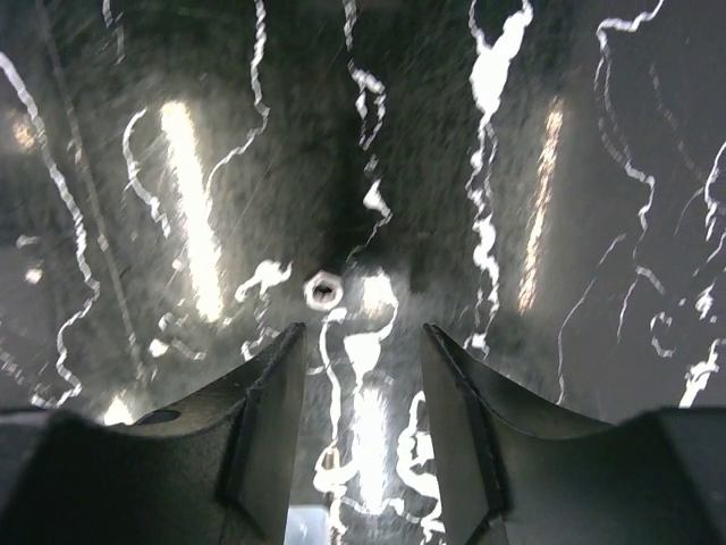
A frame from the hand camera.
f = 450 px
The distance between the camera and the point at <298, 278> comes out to 16.0cm.
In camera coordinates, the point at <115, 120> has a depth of 13.3cm.
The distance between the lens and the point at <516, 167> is 14.4cm.
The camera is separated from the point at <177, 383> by 18.0cm.
